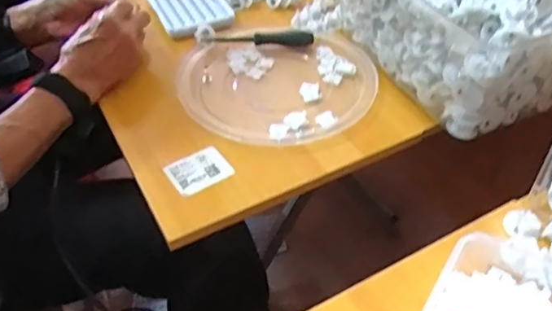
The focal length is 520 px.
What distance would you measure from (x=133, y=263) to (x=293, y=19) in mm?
402

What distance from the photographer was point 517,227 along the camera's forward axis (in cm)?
47.2

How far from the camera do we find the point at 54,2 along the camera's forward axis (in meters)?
0.69

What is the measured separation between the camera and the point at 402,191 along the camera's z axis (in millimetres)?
1027

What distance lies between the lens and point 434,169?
100.9cm

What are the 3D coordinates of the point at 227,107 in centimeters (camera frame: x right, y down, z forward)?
(-5.8, -5.7, 63.1)

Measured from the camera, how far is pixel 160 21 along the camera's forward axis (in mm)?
735

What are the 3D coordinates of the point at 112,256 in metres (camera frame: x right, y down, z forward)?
(-0.166, 0.103, 0.551)

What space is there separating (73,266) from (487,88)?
1.475 feet

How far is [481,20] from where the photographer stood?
1.654ft

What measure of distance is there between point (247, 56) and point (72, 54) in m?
0.21

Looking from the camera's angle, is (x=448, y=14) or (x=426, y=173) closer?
(x=448, y=14)

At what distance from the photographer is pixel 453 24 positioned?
1.611 ft

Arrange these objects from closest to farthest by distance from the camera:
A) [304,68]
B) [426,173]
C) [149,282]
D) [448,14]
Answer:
1. [448,14]
2. [149,282]
3. [304,68]
4. [426,173]

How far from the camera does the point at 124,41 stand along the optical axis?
0.63m

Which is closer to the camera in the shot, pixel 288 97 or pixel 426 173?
pixel 288 97

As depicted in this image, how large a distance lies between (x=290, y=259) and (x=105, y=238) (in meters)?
0.60

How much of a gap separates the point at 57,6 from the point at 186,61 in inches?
7.21

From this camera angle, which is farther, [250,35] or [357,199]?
[357,199]

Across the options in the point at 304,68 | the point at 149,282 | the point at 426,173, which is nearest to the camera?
the point at 149,282

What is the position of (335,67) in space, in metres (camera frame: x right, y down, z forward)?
(0.076, -0.112, 0.657)

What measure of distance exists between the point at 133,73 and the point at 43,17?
0.14 metres

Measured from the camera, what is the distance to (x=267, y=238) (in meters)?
0.88
